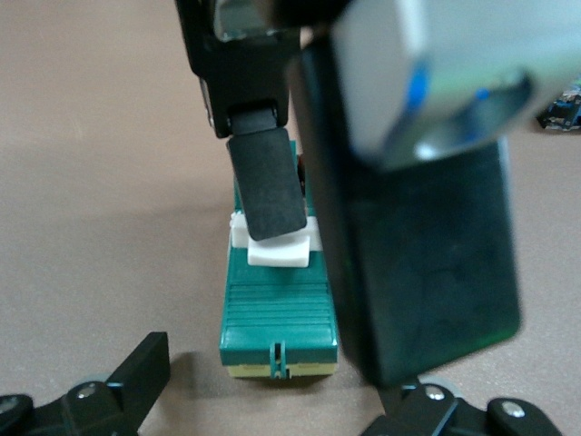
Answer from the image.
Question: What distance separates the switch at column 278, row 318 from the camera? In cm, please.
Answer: 13.2 cm.

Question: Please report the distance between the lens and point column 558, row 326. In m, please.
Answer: 0.159 m.

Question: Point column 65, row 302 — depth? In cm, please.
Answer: 17.1 cm.

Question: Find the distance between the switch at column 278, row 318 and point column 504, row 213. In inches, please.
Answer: 3.4 in.

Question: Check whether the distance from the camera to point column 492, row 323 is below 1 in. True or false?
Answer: False.

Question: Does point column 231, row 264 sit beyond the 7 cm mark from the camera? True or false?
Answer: True.

